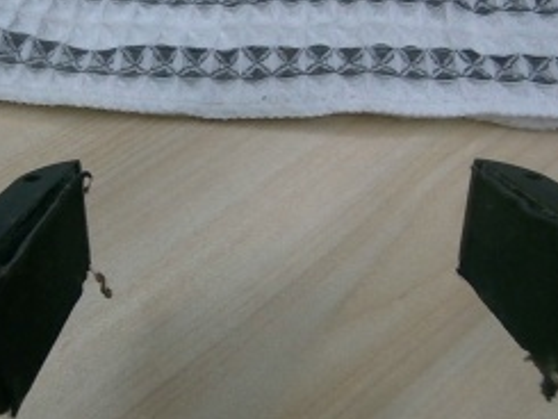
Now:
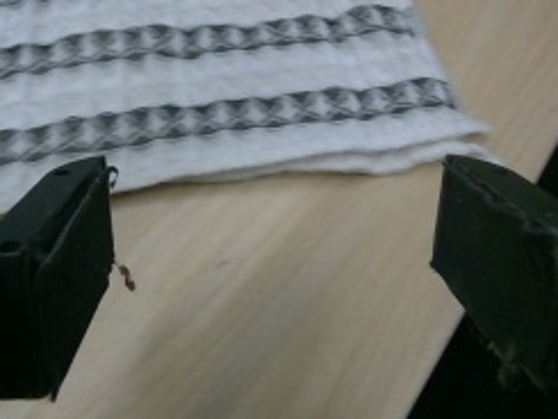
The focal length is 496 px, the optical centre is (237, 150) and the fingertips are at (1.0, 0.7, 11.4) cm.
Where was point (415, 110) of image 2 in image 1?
out of view
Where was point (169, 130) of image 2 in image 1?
[471, 72]
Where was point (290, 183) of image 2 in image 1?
out of view
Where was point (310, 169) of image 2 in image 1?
out of view
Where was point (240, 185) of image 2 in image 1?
[534, 134]
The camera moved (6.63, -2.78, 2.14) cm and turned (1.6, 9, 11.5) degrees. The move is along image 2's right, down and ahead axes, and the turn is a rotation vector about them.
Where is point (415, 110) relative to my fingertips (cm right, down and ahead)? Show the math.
Match in image 1: out of view, so can't triangulate
Depth by eye ≈ 15.8 cm
Right of the camera = (x − centre x) × depth / focal length = (415 − 237) × 15.8 / 496 = 5.7 cm
Down from the camera = (y − centre y) × depth / focal length = (110 − 150) × 15.8 / 496 = -1.3 cm
From the fingertips = (right, down, depth) − fingertips = (5.7, -1.3, 15.8) − (1.0, 0.7, 11.4) = (4.7, -2.0, 4.4) cm
Between the fingers? no
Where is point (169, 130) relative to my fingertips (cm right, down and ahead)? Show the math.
Match in image 1: (471, 72)
Lens distortion: small
Without the rotation = (471, 72) rotated by (-1.6, -9, -11.5) degrees = (364, 55)
Disparity in x = 364 − 169 = 195 px
Pixels from centre = 364 − 237 = 127 px
Depth = (focal length × move right − pixels from centre × move ahead) / disparity = (496 × 6.63 − 127 × 2.14) / 195 = (3288.48 − 271.78) / 195 = 3016.7 / 195 = 15.5 cm
Right of the camera = (x − centre x) × depth / focal length = (169 − 237) × 15.5 / 496 = -2.1 cm
Down from the camera = (y − centre y) × depth / focal length = (130 − 150) × 15.5 / 496 = -0.6 cm
From the fingertips = (right, down, depth) − fingertips = (-2.1, -0.6, 15.5) − (1.0, 0.7, 11.4) = (-3.1, -1.3, 4.1) cm
Between the fingers? no
